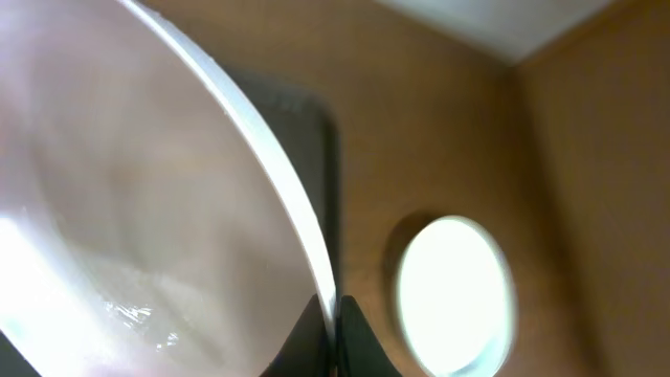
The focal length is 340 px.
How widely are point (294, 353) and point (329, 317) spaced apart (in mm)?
16

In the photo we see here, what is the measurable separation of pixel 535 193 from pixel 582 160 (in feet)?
0.489

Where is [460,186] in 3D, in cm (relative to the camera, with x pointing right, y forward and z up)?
(17.5, 46.2, 0.0)

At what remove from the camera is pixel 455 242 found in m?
0.424

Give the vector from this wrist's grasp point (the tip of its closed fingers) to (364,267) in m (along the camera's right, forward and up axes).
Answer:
(0.034, 0.255, -0.048)

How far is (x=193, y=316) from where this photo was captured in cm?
13.3

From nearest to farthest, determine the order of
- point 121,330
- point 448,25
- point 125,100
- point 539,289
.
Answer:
point 125,100, point 121,330, point 539,289, point 448,25

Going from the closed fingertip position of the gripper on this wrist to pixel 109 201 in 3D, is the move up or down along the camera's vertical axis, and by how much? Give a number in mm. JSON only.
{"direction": "up", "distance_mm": 29}

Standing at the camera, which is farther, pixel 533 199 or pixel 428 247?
pixel 533 199

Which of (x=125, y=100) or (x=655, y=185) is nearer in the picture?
(x=125, y=100)

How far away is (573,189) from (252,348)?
0.689 meters

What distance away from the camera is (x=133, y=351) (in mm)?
136

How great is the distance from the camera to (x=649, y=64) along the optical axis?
0.546m

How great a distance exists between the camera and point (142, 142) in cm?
11.8

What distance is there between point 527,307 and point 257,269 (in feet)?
1.542

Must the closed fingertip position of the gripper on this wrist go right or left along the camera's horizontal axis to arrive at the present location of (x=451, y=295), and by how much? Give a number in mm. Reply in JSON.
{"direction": "right", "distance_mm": 140}

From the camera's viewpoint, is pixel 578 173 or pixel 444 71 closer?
pixel 444 71

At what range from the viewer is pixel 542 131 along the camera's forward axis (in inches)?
24.61

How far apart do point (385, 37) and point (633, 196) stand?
1.583 feet

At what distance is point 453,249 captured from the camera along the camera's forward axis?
0.418 m

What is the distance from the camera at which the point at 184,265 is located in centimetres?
13.0

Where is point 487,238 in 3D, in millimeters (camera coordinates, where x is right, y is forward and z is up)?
(211, 460, -69)

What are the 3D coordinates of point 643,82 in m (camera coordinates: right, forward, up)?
(0.509, 0.551, 0.172)

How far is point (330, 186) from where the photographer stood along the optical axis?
1.180 ft

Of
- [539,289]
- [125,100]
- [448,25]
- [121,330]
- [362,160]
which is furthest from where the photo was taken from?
[448,25]

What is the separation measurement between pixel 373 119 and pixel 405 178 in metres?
0.082

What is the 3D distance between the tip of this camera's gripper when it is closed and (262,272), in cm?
3.3
